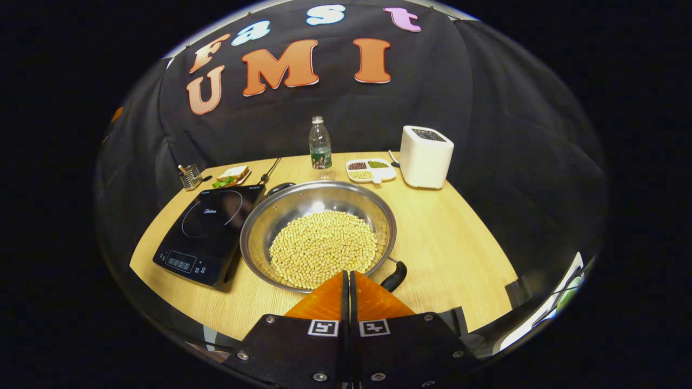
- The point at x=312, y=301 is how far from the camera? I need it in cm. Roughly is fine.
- The point at x=312, y=301 sits about 9 cm away.
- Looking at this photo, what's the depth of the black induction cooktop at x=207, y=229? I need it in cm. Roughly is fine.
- 28 cm.
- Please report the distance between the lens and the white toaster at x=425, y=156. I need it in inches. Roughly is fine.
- Maybe 16 in.
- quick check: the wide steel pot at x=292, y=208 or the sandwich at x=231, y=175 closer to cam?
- The wide steel pot.
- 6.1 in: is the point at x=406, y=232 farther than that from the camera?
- yes
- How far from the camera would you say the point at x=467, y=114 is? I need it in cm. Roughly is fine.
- It's about 68 cm away.
